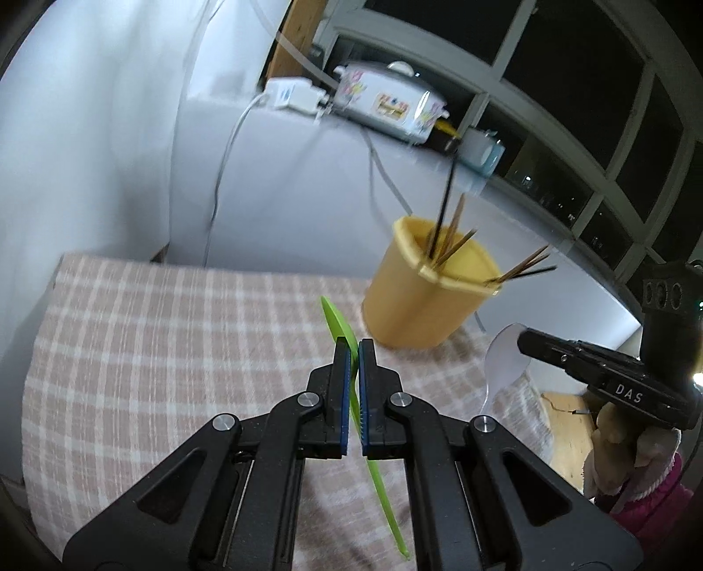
* **which nearer point x=408, y=352 vs point x=198, y=193:** point x=408, y=352
* **deeper of point x=348, y=155 and point x=267, y=365:** point x=348, y=155
* **camera-to-point x=389, y=482 distance:** 0.203 m
* **point x=267, y=365 to point x=389, y=482 dist:** 0.172 m
* **point x=228, y=219 depth:** 0.465 m
